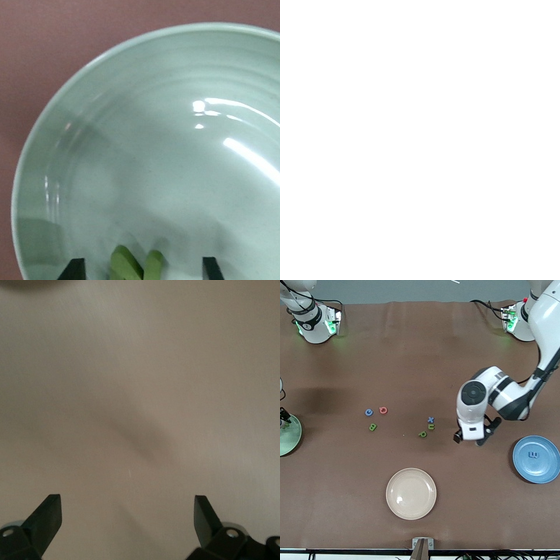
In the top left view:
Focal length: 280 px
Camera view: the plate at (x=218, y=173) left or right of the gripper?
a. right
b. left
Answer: a
